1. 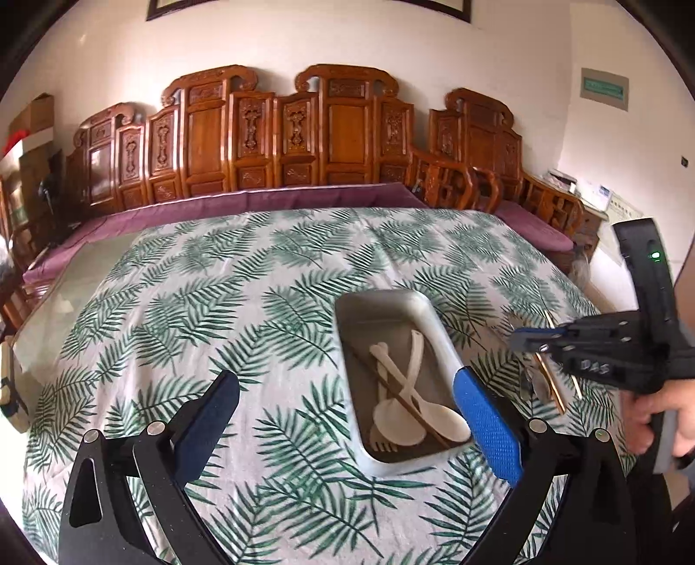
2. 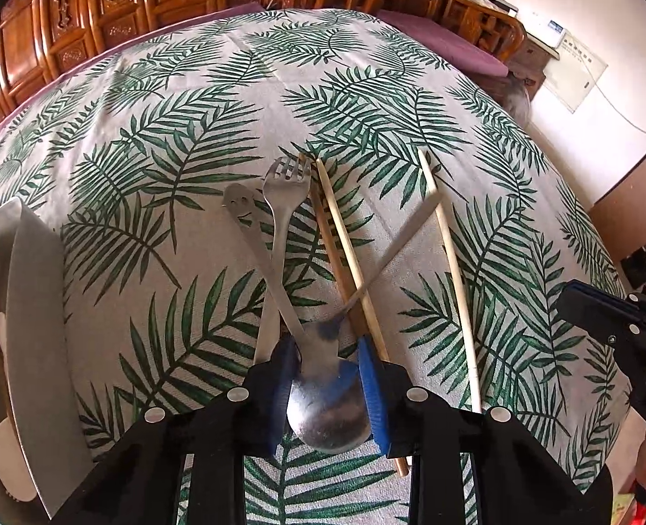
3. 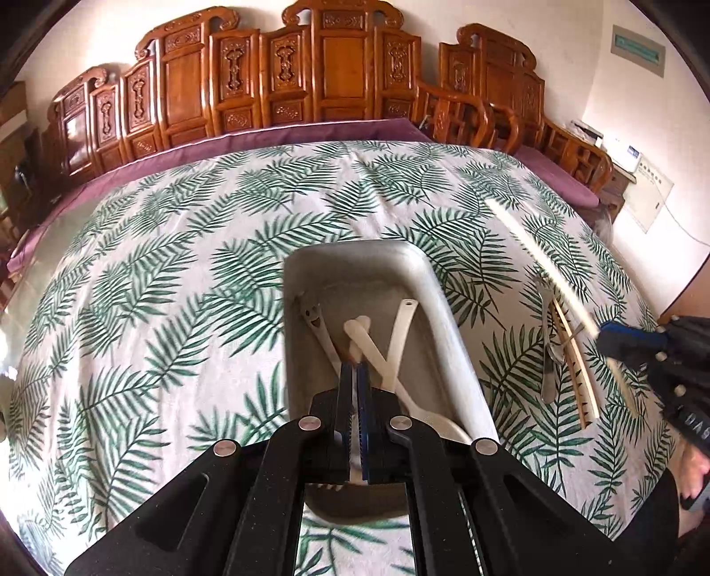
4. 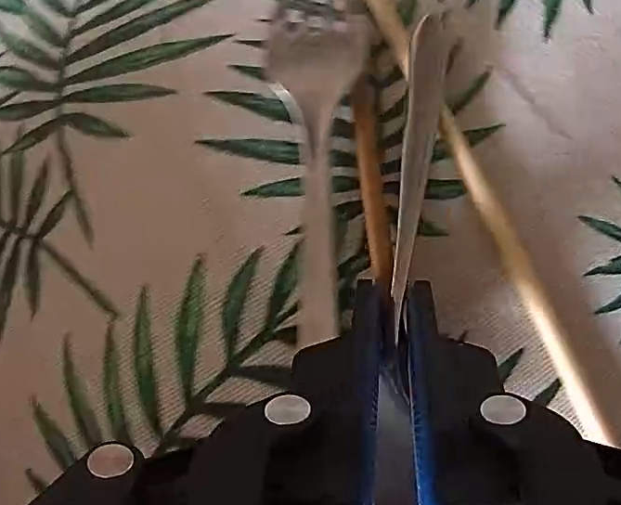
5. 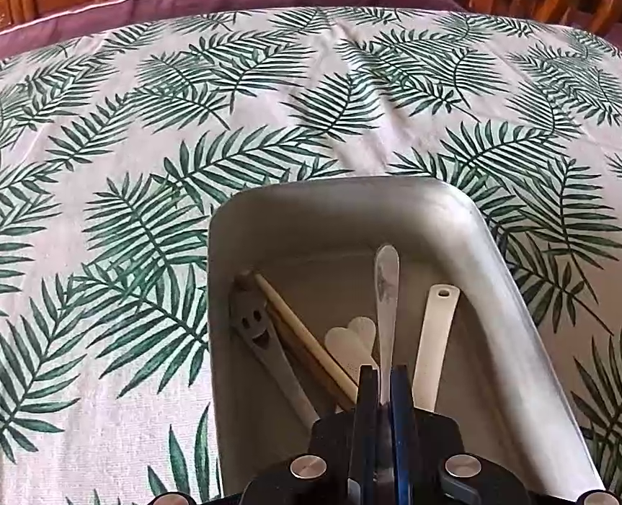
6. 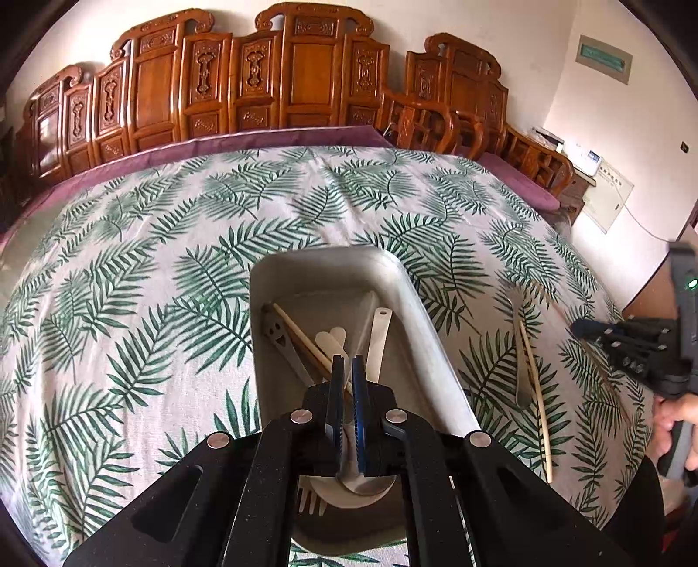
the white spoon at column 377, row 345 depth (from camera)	200 millimetres
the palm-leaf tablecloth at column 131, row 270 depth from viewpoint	238 millimetres
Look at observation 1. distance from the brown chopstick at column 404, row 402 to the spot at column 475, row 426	177 millimetres
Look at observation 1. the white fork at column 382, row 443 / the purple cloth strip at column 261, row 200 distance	1048 millimetres
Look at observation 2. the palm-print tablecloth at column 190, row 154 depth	181 millimetres
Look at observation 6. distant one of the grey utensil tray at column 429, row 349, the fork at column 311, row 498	The grey utensil tray
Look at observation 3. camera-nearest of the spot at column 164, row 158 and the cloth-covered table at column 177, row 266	The cloth-covered table at column 177, row 266
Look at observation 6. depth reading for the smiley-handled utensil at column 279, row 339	215 millimetres
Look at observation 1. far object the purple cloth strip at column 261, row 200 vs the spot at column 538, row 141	The spot at column 538, row 141
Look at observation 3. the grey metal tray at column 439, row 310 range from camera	209 millimetres
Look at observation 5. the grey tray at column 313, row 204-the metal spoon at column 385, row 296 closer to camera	The metal spoon
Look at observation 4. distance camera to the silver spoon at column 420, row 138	146 millimetres
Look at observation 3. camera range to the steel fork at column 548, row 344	239 millimetres
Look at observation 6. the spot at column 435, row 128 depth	729 millimetres
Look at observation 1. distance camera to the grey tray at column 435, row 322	306 millimetres
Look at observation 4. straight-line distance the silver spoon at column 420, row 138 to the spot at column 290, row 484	98 millimetres
